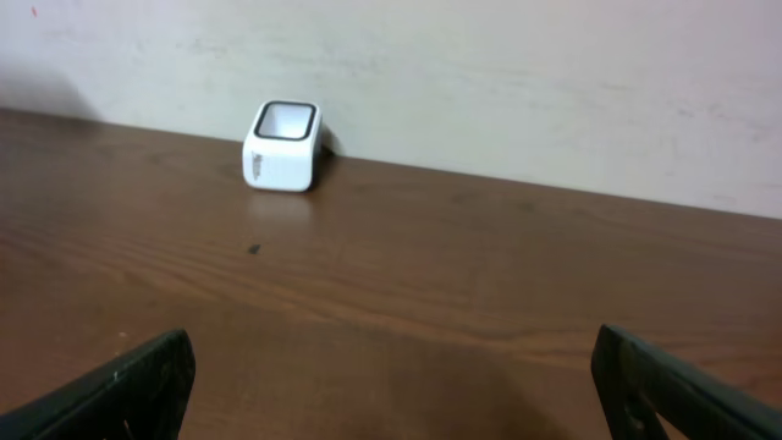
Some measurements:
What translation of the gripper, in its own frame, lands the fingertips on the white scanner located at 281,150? Left 13.2 centimetres / down 5.4 centimetres / forward 40.0 centimetres.
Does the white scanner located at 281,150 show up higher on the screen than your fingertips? Yes.
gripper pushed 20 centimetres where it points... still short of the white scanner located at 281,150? Yes.
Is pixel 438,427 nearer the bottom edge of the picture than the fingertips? Yes.
